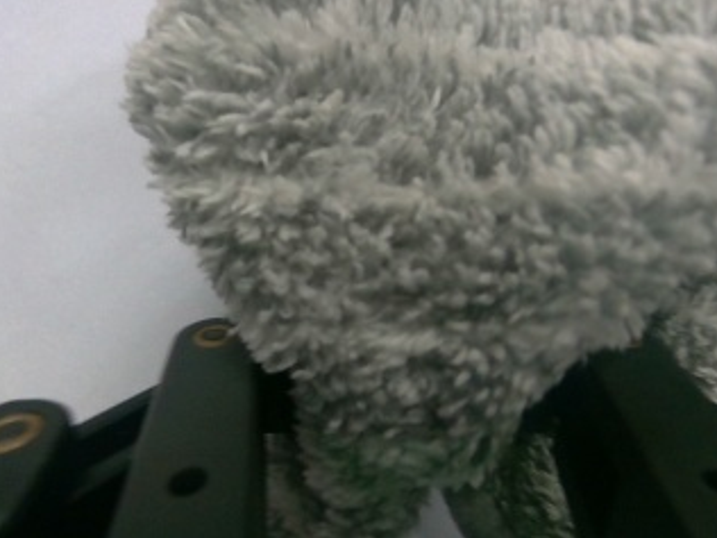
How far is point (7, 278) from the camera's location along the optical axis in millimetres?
126

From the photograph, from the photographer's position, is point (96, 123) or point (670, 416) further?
point (96, 123)

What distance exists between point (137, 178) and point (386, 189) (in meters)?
0.10

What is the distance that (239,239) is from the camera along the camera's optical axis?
0.06 m

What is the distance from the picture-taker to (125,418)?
7.0 centimetres

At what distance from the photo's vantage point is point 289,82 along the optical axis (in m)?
0.06

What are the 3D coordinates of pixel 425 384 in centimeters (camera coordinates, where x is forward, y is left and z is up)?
(6.7, -0.9, -1.6)

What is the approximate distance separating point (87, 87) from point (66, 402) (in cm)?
9.1

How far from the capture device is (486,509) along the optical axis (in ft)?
0.30

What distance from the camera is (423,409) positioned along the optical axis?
6.9cm

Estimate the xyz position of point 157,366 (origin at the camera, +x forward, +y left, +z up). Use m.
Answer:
(0.123, 0.050, -0.024)

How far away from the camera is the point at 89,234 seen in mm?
131

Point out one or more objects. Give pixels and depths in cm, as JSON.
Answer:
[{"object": "cloth", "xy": [468, 223], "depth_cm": 5.9}]

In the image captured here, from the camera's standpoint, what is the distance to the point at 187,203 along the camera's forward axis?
0.06 m

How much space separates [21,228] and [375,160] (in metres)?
0.12

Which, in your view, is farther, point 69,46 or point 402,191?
point 69,46

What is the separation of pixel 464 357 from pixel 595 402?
2.0 cm

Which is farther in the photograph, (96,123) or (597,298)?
(96,123)
